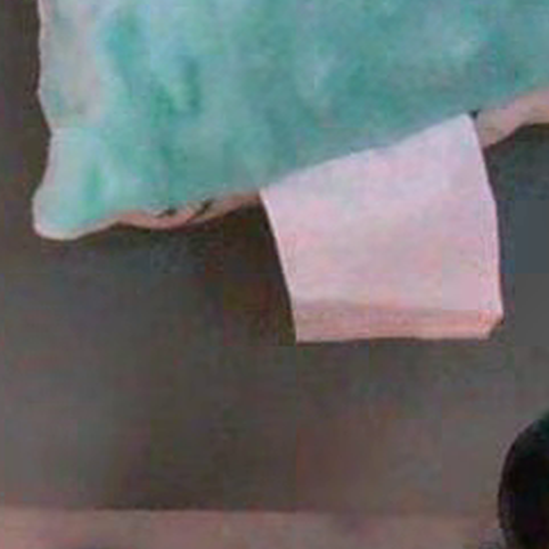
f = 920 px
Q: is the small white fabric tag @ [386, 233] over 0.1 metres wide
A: no
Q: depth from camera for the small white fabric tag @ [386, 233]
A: 0.179 metres
